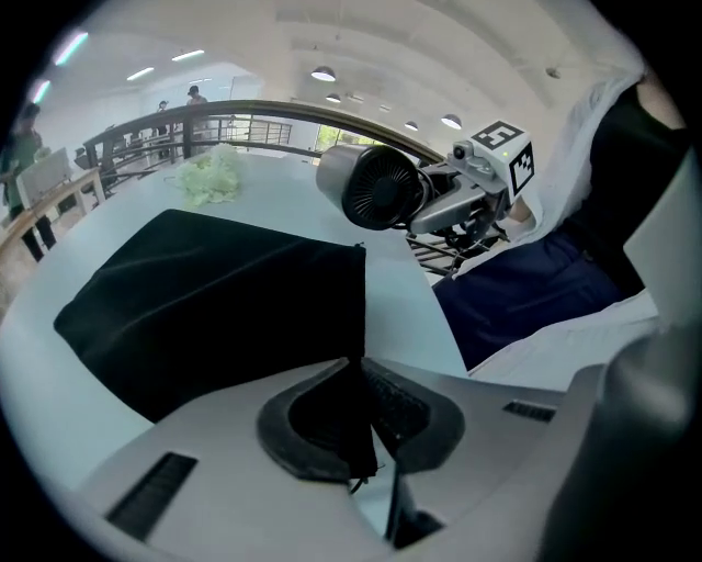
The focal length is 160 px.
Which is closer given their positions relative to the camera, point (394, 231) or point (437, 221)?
point (437, 221)

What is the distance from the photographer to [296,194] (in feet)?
1.167

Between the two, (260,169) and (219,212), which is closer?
(219,212)

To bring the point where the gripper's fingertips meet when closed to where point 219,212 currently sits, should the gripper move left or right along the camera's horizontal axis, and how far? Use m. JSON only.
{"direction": "left", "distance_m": 0.234}

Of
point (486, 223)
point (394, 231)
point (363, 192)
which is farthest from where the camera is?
point (394, 231)

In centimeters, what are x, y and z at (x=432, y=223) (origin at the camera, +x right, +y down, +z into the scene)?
(9.0, -6.3, 16.8)

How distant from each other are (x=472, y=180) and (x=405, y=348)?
0.214 metres

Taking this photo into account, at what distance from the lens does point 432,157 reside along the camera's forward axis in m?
0.705

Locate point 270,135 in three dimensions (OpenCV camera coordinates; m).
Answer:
(-2.713, -4.820, 4.141)

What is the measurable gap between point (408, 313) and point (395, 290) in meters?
0.038

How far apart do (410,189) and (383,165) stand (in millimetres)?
36

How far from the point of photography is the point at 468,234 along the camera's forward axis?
0.717 ft

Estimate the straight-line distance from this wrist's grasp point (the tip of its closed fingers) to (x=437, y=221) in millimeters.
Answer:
157

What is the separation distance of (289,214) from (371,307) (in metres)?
0.225

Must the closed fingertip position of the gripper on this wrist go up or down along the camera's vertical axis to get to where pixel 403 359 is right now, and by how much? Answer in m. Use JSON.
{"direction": "down", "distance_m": 0.029}

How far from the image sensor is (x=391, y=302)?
0.683ft

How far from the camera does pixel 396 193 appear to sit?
0.427 feet

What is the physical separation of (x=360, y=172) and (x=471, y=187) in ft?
0.477

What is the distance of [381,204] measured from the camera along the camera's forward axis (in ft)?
0.436

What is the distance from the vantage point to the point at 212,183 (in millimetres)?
217

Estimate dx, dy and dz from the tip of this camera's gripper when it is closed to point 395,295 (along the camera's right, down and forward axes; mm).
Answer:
(51, -31, 109)

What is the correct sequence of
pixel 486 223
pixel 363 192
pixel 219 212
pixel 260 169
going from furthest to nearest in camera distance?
pixel 260 169 → pixel 219 212 → pixel 486 223 → pixel 363 192

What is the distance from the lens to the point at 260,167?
45.7 centimetres

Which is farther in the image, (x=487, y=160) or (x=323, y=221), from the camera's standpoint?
(x=323, y=221)

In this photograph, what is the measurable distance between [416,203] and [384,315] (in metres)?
0.132

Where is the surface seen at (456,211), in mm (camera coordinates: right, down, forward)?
(118, -77, 160)

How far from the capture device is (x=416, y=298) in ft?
0.753
